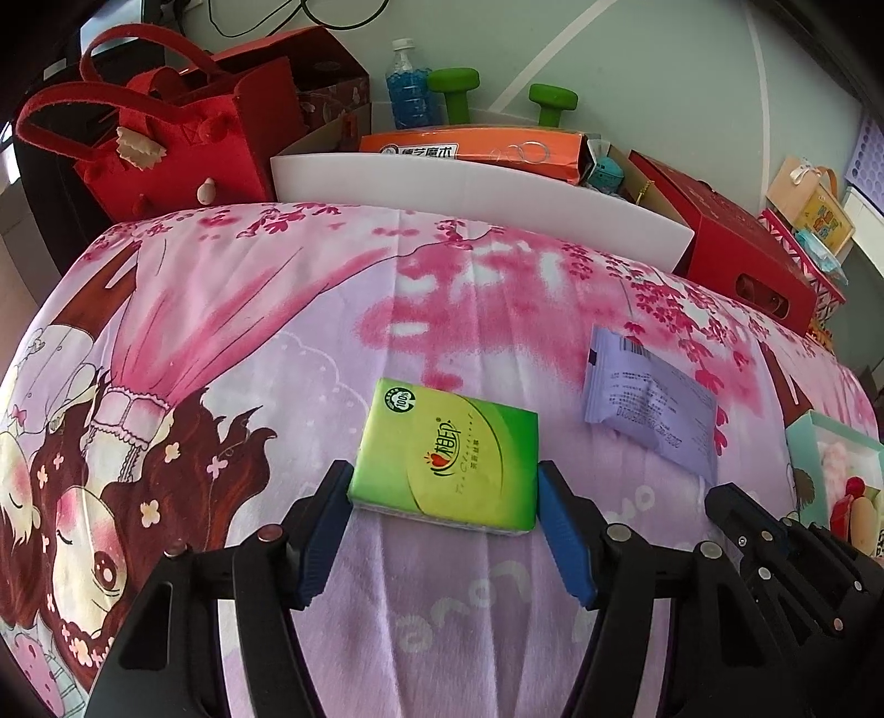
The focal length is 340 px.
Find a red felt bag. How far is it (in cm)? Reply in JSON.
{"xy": [204, 133], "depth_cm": 16.9}
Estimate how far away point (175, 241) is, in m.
0.205
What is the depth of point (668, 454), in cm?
14.0
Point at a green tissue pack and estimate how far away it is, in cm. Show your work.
Position in the image: (440, 457)
Edges: (362, 439), (536, 480)
Size in pixels = sqrt((536 - 362)**2 + (480 - 439)**2) = 179 px
Physical size ~ 6.0 cm
Distance from the camera = focal length * physical size / size in pixels = 340 * 6.0 / 179 = 11.4 cm
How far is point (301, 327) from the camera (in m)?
0.165
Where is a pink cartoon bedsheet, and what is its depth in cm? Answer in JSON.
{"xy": [188, 382], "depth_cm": 13.9}
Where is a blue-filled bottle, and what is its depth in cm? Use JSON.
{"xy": [419, 98], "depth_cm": 36.4}
